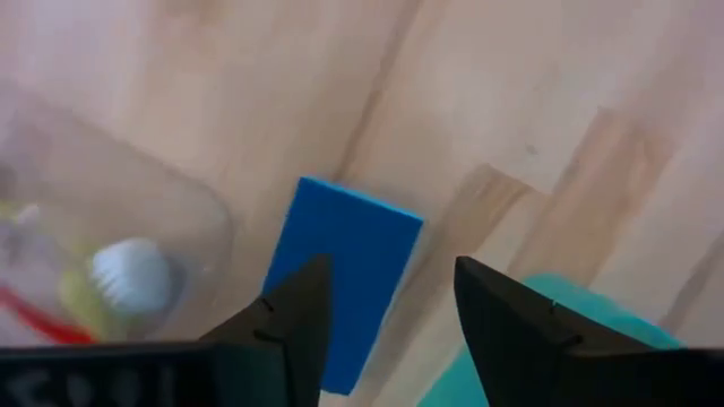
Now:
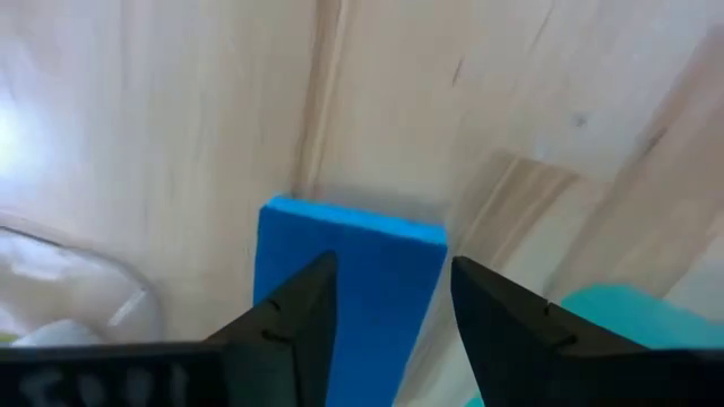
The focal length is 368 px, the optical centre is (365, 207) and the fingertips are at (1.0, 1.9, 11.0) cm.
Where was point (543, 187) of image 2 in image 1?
[507, 193]
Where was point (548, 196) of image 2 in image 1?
[509, 200]
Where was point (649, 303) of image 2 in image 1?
[578, 291]
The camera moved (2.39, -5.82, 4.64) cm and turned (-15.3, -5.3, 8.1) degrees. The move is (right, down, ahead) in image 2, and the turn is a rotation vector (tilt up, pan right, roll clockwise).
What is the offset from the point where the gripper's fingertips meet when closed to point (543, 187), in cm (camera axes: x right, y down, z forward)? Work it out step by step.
Match in image 1: (507, 193)
Lens distortion: small
Without the rotation = (507, 193) rotated by (15.3, 5.3, -8.1) degrees = (546, 63)
Parallax in y = 63 - 187 = -124 px
Pixels from centre = 63 - 207 = -144 px
Depth = (focal length * move down - pixels from centre * move ahead) / parallax = (368 * (-5.82) - (-144) * 4.64) / (-124) = (-2141.76 - (-668.16)) / (-124) = -1473.6 / (-124) = 11.9 cm
Right of the camera = (x - centre x) * depth / focal length = (543 - 365) * 11.9 / 368 = 5.8 cm
Down from the camera = (y - centre y) * depth / focal length = (187 - 207) * 11.9 / 368 = -0.6 cm
Offset = (right, down, depth) - fingertips = (5.8, -0.6, 11.9) - (1.0, 1.9, 11.0) = (4.8, -2.5, 0.9) cm
If I closed now, would that point be between the fingertips? no
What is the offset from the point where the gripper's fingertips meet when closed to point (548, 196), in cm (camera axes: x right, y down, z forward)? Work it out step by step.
Match in image 1: (509, 200)
Lens distortion: small
Without the rotation = (509, 200) rotated by (15.3, 5.3, -8.1) degrees = (549, 71)
Parallax in y = 71 - 196 = -125 px
Pixels from centre = 71 - 207 = -136 px
Depth = (focal length * move down - pixels from centre * move ahead) / parallax = (368 * (-5.82) - (-136) * 4.64) / (-125) = (-2141.76 - (-631.04)) / (-125) = -1510.72 / (-125) = 12.1 cm
Right of the camera = (x - centre x) * depth / focal length = (548 - 365) * 12.1 / 368 = 6.0 cm
Down from the camera = (y - centre y) * depth / focal length = (196 - 207) * 12.1 / 368 = -0.4 cm
Offset = (right, down, depth) - fingertips = (6.0, -0.4, 12.1) - (1.0, 1.9, 11.0) = (5.0, -2.3, 1.1) cm
If I closed now, would that point be between the fingertips? no
